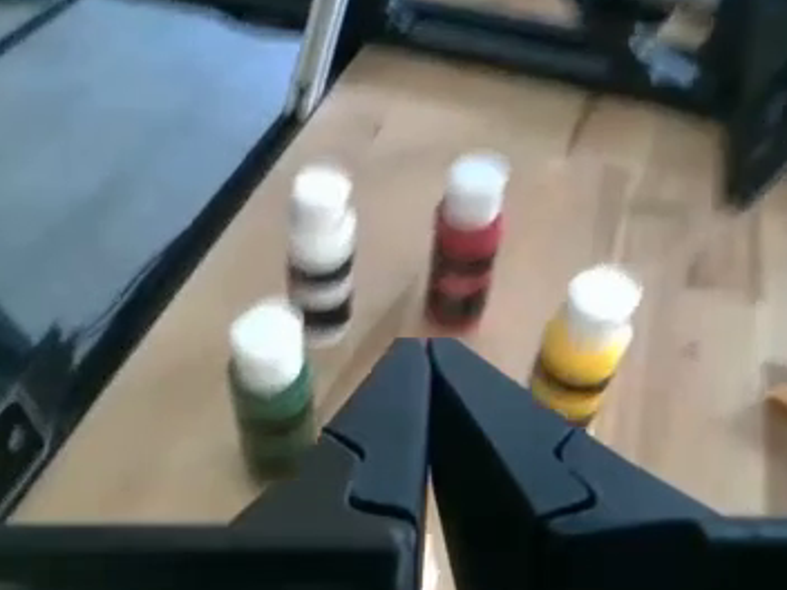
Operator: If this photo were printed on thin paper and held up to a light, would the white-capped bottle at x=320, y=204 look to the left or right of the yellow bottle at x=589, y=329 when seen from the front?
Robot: left
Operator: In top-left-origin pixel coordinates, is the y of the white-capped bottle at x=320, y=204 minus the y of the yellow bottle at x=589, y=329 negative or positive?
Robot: negative
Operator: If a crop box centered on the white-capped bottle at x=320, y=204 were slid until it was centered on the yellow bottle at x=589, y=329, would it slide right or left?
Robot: right
